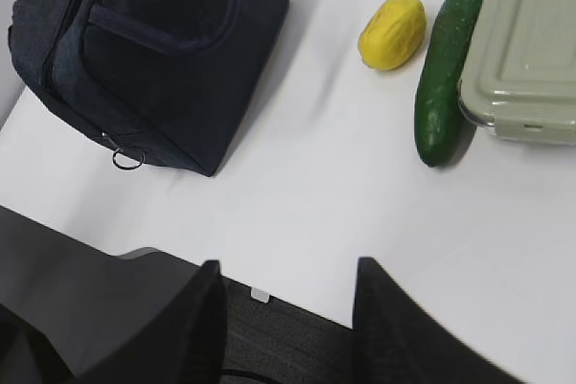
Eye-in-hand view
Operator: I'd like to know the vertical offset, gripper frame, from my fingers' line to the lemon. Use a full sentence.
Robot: In end-effector coordinates, the vertical delta from the gripper's pointing axis to the lemon is 2.9 cm up.
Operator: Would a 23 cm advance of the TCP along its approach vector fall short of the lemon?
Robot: Yes.
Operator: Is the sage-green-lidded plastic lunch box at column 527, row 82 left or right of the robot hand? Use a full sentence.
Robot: With the gripper as reference, the sage-green-lidded plastic lunch box sits to the right.
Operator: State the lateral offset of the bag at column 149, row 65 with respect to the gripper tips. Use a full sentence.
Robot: With respect to the gripper tips, the lateral displacement of the bag is 10.7 cm left.
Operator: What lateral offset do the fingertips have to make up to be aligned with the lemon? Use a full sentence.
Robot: The left-right offset of the lemon with respect to the end effector is 9.7 cm right.
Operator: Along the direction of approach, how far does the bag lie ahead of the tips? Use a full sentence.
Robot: Counting only the direction the gripper points, the bag is ahead of the jaw tips by 30.7 cm.
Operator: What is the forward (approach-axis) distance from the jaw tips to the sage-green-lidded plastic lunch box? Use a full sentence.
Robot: To be level with the sage-green-lidded plastic lunch box, the gripper must still advance 19.4 cm.
